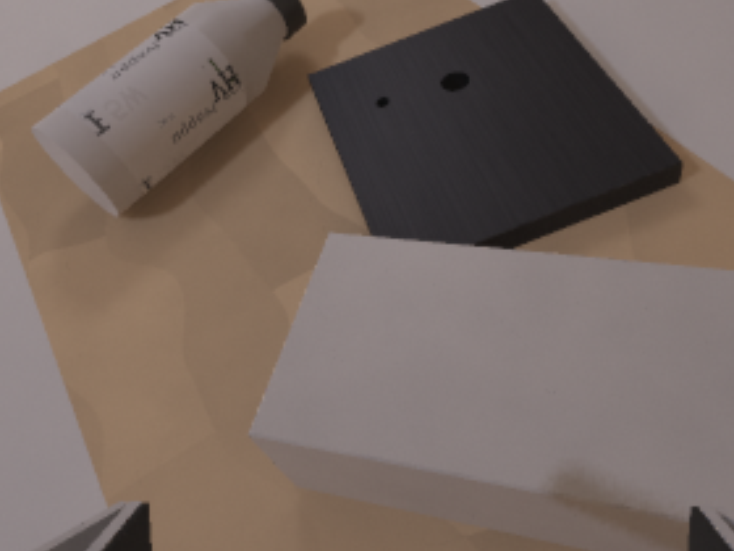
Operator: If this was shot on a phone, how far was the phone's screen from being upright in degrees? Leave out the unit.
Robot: 52
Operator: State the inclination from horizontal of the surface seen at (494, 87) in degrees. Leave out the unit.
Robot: 0
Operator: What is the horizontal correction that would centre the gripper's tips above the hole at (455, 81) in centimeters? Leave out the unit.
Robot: 24.1
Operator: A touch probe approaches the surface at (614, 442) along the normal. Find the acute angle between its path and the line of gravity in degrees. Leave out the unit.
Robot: 0
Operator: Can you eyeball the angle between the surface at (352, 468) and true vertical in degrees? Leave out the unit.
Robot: 1
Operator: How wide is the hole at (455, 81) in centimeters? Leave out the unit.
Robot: 1.4
